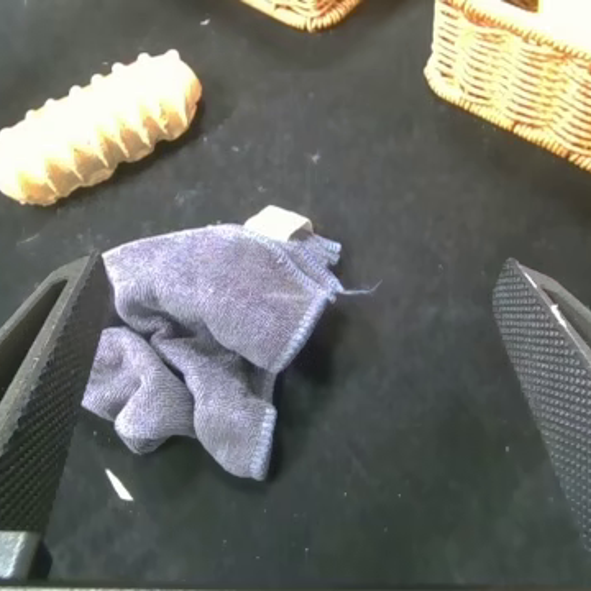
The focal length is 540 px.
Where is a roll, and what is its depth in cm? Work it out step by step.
Position in the image: (94, 127)
Edges: (71, 90), (116, 170)
Size in pixels = sqrt((116 - 71)**2 + (170 - 90)**2) = 92 px
Real size ~ 6.0 cm
Depth = focal length * real size / size in pixels = 540 * 6.0 / 92 = 35.2 cm
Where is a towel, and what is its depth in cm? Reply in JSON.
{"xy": [207, 355], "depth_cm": 24.4}
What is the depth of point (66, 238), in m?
0.335
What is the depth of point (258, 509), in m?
0.240
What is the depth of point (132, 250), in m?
0.241
